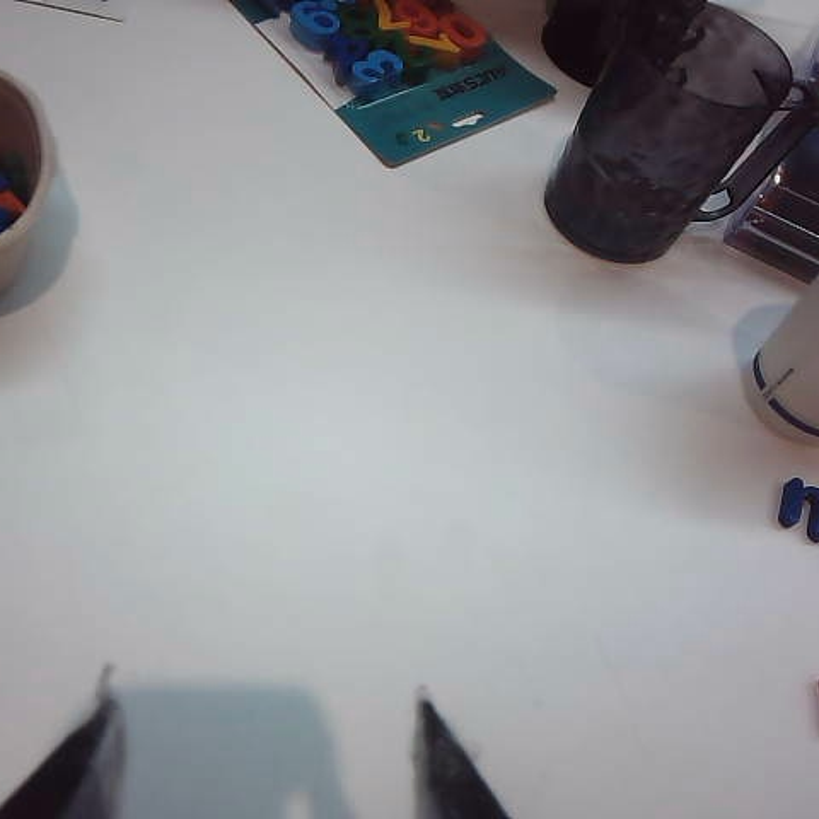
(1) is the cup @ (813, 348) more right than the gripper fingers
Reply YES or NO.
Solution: YES
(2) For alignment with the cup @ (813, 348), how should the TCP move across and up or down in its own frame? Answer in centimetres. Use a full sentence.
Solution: The sideways and vertical offset from the gripper's axis to the cup @ (813, 348) is 20.1 centimetres right and 6.6 centimetres down.
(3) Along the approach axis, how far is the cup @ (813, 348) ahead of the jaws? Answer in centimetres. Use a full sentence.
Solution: Measured along the approach axis, the fingertips are short of the cup @ (813, 348) by 23.0 centimetres.
